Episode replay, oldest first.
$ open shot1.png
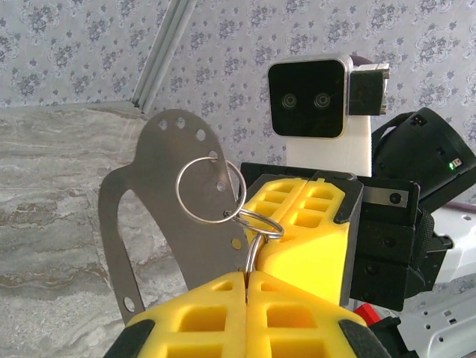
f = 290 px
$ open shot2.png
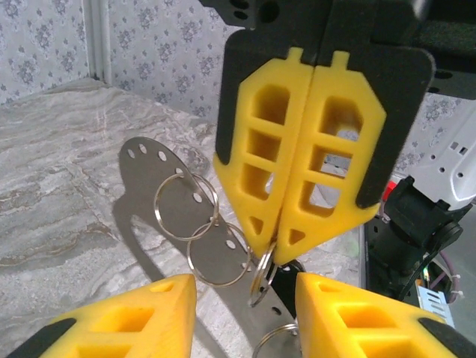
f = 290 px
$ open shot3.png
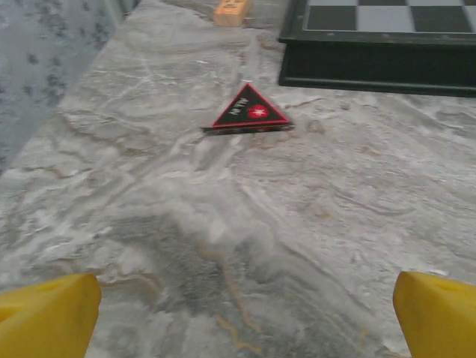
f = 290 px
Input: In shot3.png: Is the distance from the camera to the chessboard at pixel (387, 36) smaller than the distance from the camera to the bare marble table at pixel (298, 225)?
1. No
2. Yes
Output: 1
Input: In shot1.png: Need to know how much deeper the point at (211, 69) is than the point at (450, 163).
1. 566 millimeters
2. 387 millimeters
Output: 1
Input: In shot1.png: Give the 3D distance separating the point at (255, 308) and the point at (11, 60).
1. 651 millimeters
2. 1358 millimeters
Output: 1
